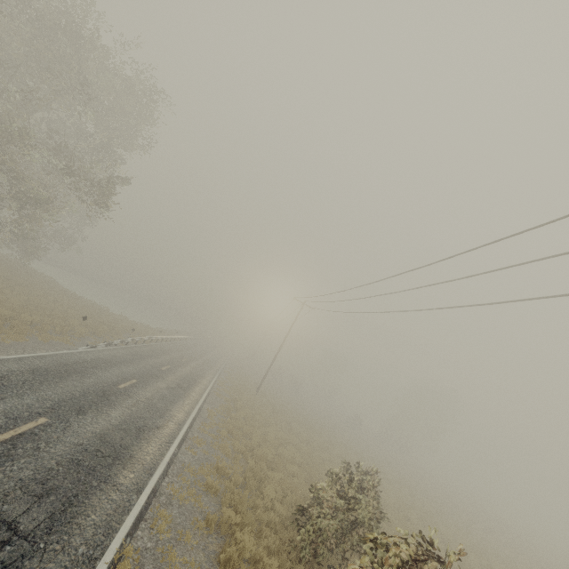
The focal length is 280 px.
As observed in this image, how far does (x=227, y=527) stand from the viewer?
803cm

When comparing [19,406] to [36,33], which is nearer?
[19,406]

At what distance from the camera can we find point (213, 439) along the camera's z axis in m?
14.1

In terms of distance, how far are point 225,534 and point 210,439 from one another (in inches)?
242

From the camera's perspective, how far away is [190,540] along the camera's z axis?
7137 mm

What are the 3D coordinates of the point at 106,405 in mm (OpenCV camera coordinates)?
(-6902, 4699, 11016)

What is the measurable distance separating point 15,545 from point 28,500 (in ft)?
3.44

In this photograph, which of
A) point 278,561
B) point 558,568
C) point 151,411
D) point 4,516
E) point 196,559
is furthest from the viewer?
point 558,568

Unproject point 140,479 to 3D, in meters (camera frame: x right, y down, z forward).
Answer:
(-4.12, 5.57, 8.12)

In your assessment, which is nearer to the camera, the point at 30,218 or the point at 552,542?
the point at 30,218

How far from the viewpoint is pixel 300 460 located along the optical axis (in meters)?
17.2

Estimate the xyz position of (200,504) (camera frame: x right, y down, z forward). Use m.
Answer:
(-2.57, 6.74, 8.71)

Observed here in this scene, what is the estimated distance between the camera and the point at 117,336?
24.3m

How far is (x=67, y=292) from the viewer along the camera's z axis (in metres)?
30.1

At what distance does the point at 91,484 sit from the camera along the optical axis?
6953 millimetres

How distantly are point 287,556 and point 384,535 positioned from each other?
16.5 ft

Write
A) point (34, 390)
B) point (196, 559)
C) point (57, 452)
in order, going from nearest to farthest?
point (196, 559) < point (57, 452) < point (34, 390)

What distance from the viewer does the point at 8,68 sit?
48.4 ft

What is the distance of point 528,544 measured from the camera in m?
28.8
